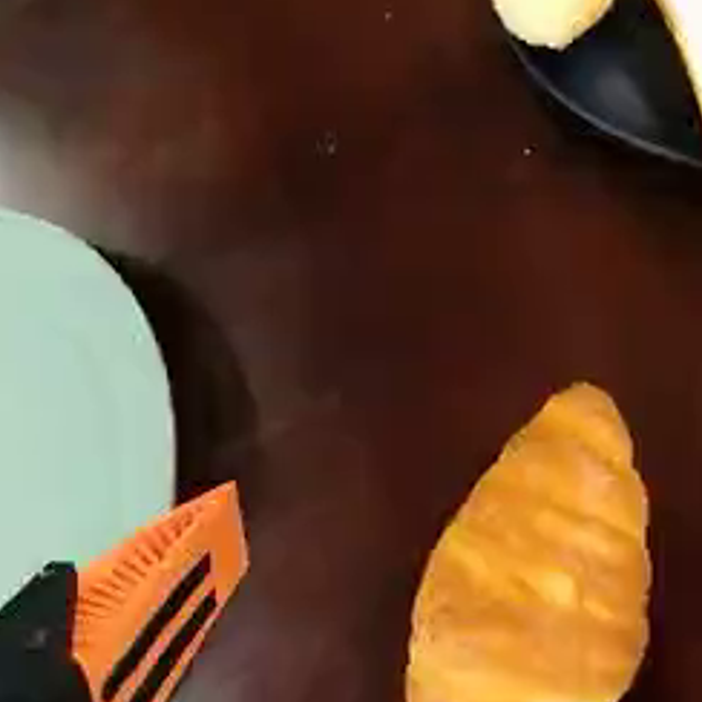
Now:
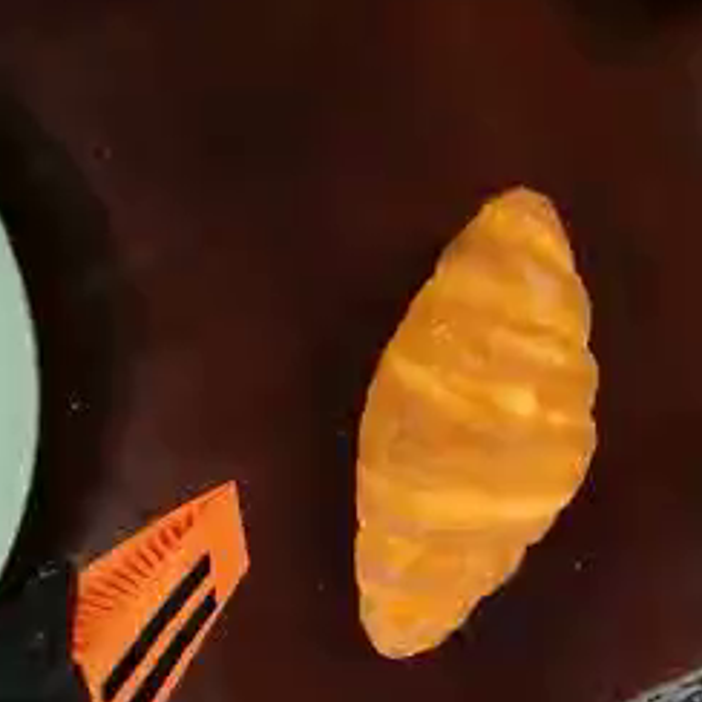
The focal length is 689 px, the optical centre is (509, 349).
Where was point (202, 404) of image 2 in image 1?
[296, 568]
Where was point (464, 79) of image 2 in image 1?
[548, 292]
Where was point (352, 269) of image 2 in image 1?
[437, 453]
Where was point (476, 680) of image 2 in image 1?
out of view
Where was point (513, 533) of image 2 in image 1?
out of view
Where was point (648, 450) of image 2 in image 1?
out of view
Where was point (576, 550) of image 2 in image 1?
out of view
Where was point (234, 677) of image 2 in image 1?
out of view
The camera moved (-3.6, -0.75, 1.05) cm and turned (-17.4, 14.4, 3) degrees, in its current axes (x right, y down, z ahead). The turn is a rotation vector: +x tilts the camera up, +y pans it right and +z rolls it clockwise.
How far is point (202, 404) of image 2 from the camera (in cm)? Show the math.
In image 1: (296, 568)
Lens distortion: small
Without the rotation = (296, 568) rotated by (17.4, -14.4, -3) degrees = (110, 379)
Parallax in x = 110 - 202 = -92 px
Pixels from centre = 110 - 509 = -399 px
Depth = (focal length × move right - pixels from centre × move ahead) / parallax = (689 × (-3.6) - (-399) × 1.05) / (-92) = (-2480.4 - (-418.95)) / (-92) = -2061.45 / (-92) = 22.4 cm
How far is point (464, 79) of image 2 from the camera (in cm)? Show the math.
In image 1: (548, 292)
Lens distortion: small
Without the rotation = (548, 292) rotated by (17.4, -14.4, -3) degrees = (359, 67)
Parallax in x = 359 - 464 = -105 px
Pixels from centre = 359 - 509 = -150 px
Depth = (focal length × move right - pixels from centre × move ahead) / parallax = (689 × (-3.6) - (-150) × 1.05) / (-105) = (-2480.4 - (-157.5)) / (-105) = -2322.9 / (-105) = 22.1 cm
